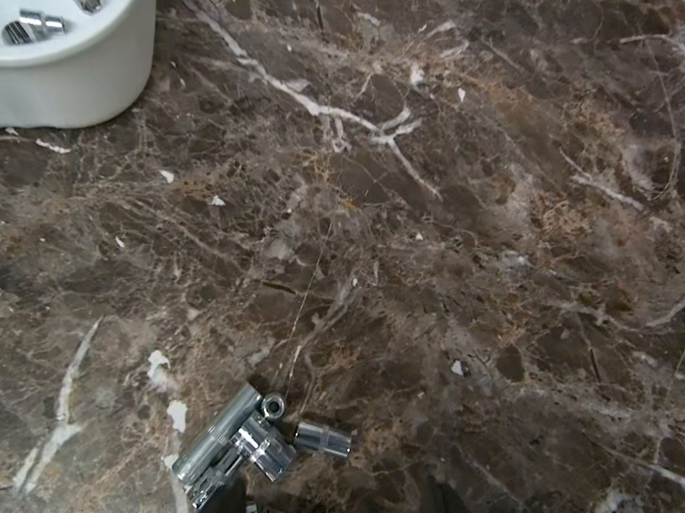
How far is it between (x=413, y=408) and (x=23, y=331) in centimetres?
18.6

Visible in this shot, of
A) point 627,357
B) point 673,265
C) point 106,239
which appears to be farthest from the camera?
point 673,265

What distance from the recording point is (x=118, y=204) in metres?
0.211

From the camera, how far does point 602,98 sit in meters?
0.293

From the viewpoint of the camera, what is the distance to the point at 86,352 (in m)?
0.190

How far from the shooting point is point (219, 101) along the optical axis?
0.237 meters

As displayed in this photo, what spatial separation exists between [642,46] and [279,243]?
29.9cm

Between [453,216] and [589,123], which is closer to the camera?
[453,216]

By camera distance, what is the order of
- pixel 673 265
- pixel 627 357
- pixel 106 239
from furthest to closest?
pixel 673 265
pixel 627 357
pixel 106 239

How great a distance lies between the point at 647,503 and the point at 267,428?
0.648ft

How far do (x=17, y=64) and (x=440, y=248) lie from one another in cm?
20.5

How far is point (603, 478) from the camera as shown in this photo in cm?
22.1

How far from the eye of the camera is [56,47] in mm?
158

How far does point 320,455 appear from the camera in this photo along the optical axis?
198 millimetres

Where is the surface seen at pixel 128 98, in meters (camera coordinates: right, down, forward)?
(-0.110, -0.076, 0.213)

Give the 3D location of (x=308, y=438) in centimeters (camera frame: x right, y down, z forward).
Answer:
(-1.5, 7.7, 19.0)

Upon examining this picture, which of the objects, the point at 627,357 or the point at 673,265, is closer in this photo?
the point at 627,357

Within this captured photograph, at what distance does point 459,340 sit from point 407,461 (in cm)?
6.3

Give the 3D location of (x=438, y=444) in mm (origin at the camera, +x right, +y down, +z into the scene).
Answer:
(47, 86, 210)

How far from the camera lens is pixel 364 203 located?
9.35 inches

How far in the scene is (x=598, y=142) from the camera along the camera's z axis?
28.1 centimetres

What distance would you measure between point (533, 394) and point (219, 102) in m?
0.226

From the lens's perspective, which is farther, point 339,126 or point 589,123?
point 589,123
